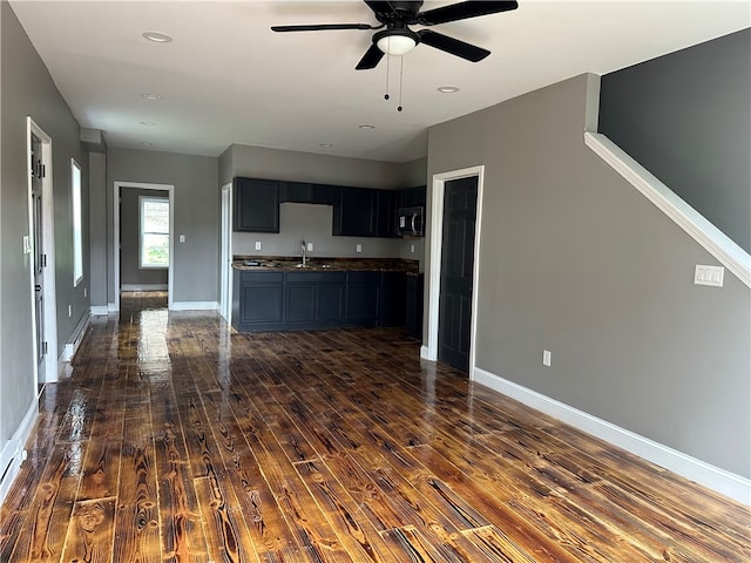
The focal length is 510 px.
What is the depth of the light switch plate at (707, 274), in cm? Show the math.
Edge pixels: (694, 275), (724, 275)
Physical size ≈ 17.2 cm
Size in pixels = 724 - 694 = 30 px
Distance = focal length · physical size / size in pixels = 510 · 17.2 / 30 = 292.4 cm
